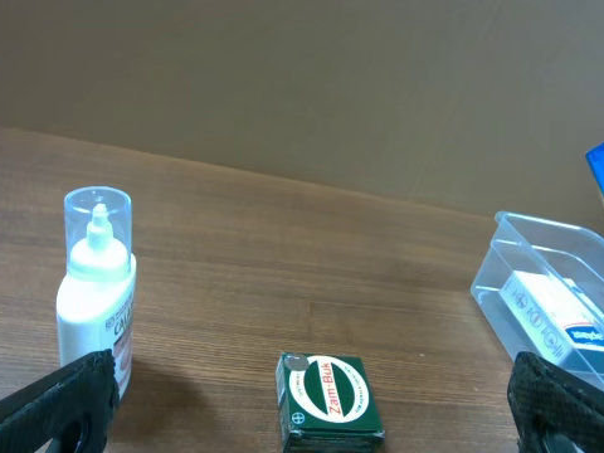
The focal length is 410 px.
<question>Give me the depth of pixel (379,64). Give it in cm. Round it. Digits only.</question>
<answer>54</answer>
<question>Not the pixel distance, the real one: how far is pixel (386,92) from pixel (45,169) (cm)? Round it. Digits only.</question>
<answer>44</answer>
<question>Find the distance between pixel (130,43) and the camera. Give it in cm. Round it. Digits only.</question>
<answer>52</answer>
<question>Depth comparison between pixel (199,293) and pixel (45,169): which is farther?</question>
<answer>pixel (45,169)</answer>
